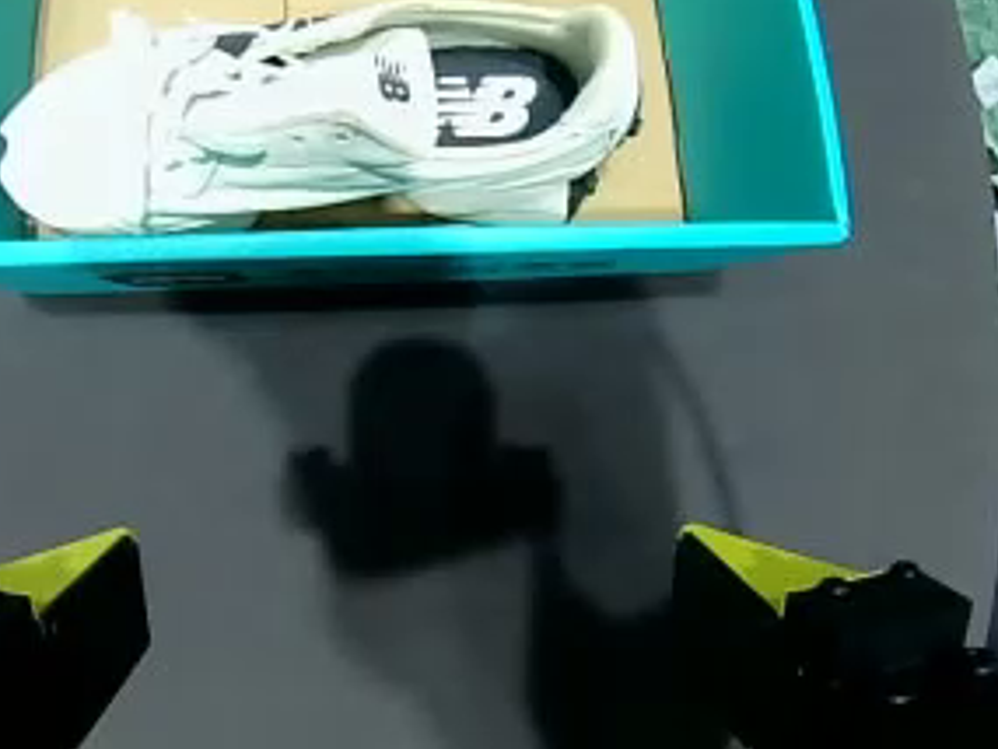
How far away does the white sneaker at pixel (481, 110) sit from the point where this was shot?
The white sneaker at pixel (481, 110) sits about 0.333 m away.
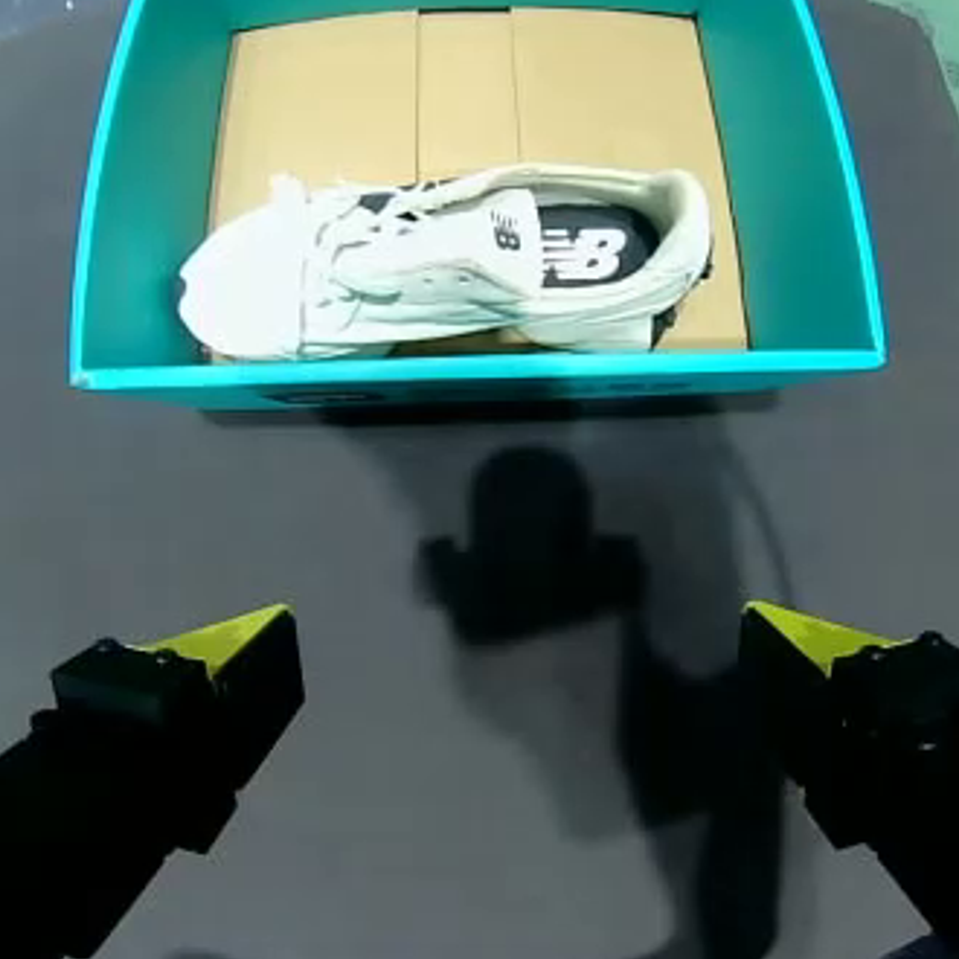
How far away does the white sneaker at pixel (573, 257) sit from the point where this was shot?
The white sneaker at pixel (573, 257) sits about 0.332 m away.
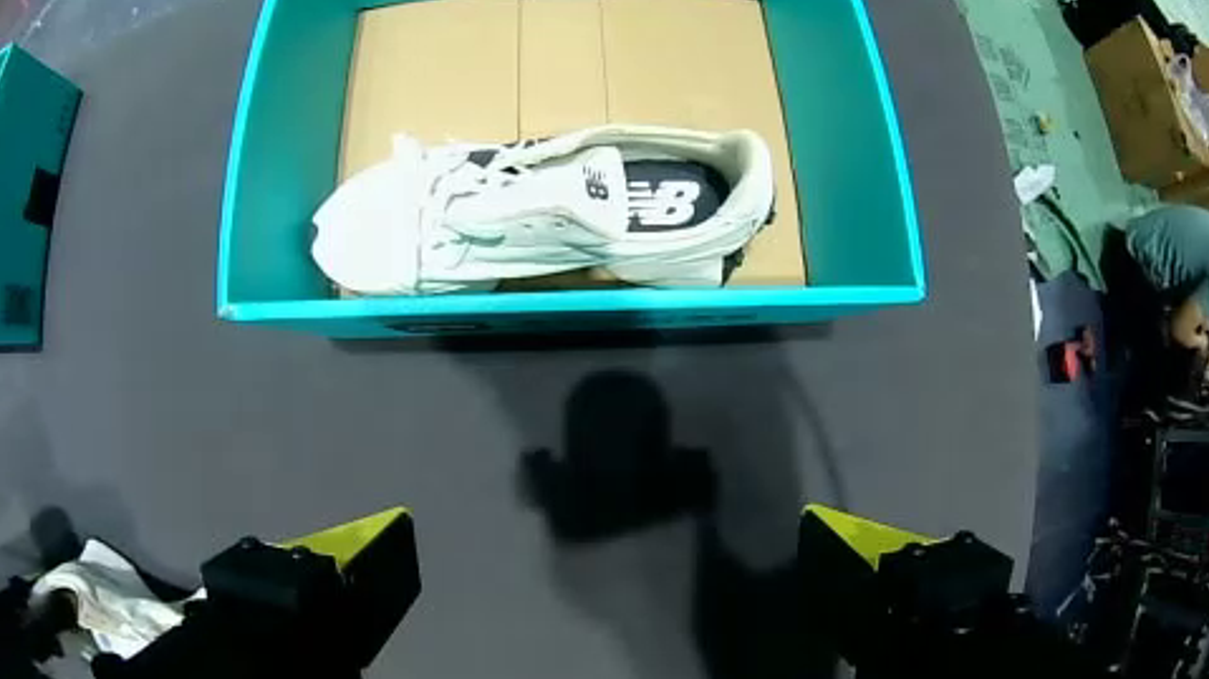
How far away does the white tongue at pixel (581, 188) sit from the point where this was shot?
The white tongue at pixel (581, 188) sits about 0.285 m away.
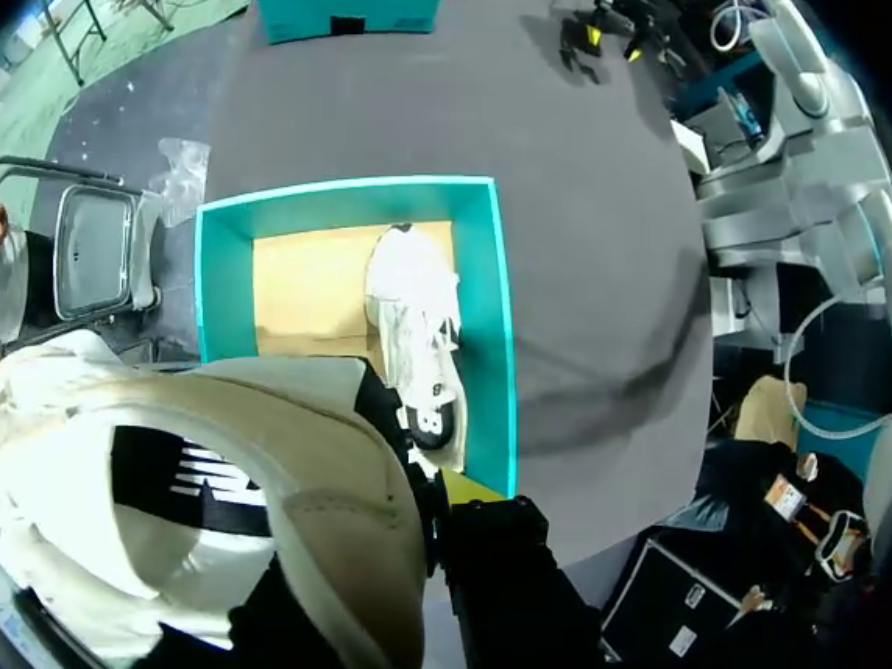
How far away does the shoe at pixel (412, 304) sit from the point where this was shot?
The shoe at pixel (412, 304) sits about 0.340 m away.
